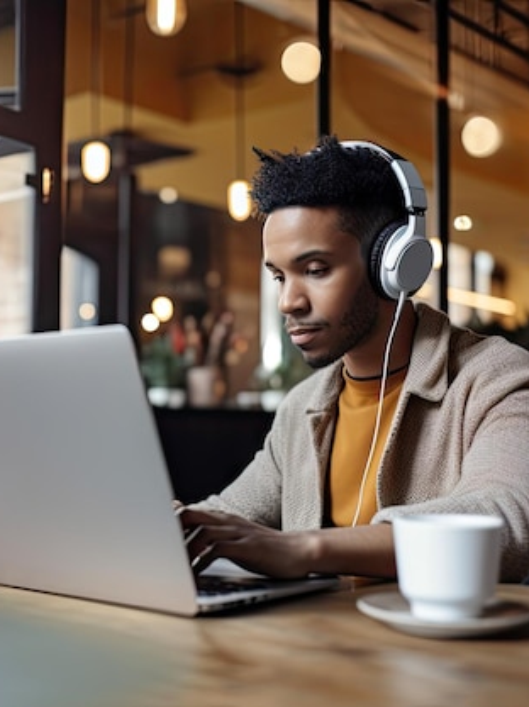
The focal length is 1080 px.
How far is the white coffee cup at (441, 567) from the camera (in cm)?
87.4
